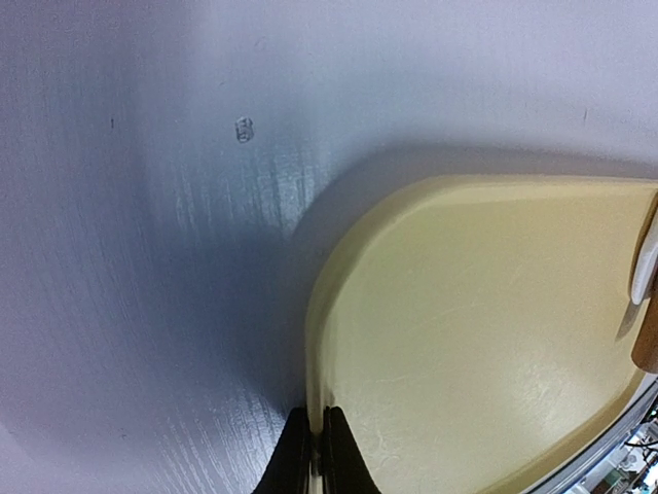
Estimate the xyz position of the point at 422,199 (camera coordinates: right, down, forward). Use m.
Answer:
(0.024, -0.010, 0.080)

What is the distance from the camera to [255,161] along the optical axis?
67 mm

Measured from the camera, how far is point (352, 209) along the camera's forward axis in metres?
0.077

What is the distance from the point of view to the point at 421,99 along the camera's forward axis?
2.84 inches

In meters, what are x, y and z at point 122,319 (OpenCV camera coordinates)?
(-0.045, 0.018, 0.069)

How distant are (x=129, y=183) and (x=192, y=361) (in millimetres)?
45

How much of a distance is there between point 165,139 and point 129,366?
55mm

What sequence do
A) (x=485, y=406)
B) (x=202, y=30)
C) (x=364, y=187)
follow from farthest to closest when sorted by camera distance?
(x=485, y=406)
(x=364, y=187)
(x=202, y=30)

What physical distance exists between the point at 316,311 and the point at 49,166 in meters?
0.067

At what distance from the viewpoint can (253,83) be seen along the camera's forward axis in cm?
6.1

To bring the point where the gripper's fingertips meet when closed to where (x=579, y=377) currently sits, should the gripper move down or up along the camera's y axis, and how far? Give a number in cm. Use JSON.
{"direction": "down", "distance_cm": 2.7}

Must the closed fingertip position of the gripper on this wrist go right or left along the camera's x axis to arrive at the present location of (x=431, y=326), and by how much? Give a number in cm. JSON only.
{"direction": "right", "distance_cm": 3.1}

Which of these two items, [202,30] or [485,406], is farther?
[485,406]

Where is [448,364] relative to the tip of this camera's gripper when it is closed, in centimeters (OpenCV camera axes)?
(4.2, -1.1, 1.1)

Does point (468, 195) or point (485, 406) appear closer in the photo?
point (468, 195)

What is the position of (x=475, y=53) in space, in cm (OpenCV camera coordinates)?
(3.8, -4.6, 7.2)

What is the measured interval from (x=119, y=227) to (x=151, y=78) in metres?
0.030

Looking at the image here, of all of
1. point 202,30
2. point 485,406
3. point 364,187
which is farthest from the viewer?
point 485,406

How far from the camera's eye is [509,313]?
105 mm

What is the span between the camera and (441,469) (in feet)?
0.446

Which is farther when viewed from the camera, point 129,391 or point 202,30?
point 129,391

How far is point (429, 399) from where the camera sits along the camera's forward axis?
108mm

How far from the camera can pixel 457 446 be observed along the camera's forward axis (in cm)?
13.0

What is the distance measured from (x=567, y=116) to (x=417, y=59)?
6.0 cm

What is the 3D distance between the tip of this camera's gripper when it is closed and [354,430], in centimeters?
1.7

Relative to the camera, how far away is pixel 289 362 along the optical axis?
3.41 inches

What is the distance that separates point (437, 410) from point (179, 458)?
0.295 ft
